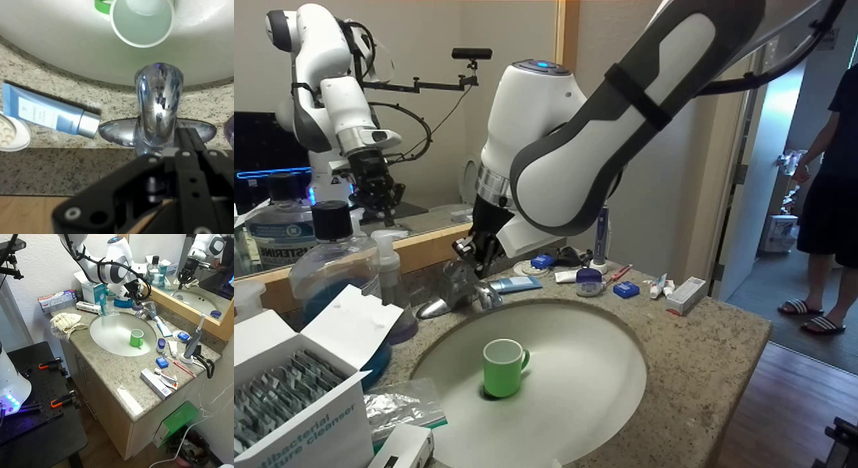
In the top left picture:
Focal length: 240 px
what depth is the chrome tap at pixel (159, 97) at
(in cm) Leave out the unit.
20.0
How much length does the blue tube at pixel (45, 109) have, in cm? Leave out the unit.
11.9
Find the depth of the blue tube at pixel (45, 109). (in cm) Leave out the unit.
28.6
